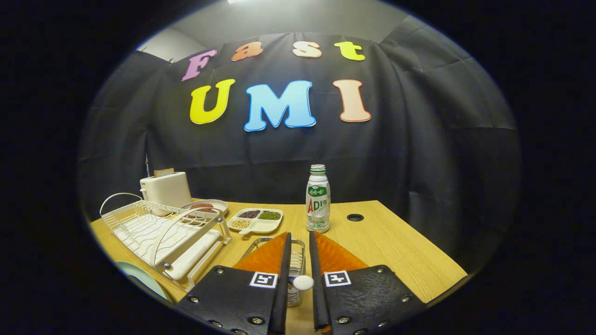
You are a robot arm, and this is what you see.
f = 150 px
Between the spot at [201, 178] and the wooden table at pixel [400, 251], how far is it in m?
The distance separating the wooden table at pixel [400, 251] and the spot at [201, 178] is roughly 0.900 meters.

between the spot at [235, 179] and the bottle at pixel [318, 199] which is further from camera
Looking at the spot at [235, 179] and the bottle at pixel [318, 199], the one further back is the spot at [235, 179].

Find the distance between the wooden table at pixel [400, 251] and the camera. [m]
From the viewpoint of this photo, the wooden table at pixel [400, 251] is 0.232 meters away.

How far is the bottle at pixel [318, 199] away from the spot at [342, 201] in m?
The distance from the bottle at pixel [318, 199] to the spot at [342, 201] is 0.407 meters.

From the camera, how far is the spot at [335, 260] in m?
Measured from the camera, the spot at [335, 260] is 0.086 meters away.

